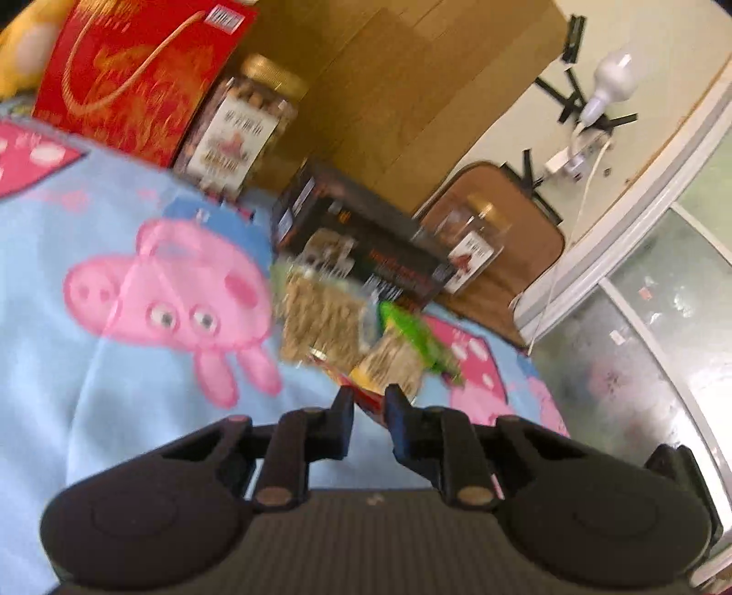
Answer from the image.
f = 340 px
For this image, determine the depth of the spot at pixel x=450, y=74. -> roughly 39.2 centimetres
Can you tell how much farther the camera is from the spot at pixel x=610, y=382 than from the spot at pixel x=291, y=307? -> roughly 32.7 centimetres
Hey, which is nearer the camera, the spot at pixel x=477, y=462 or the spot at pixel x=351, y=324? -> the spot at pixel x=477, y=462
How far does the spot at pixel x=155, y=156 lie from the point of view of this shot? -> roughly 27.0 centimetres
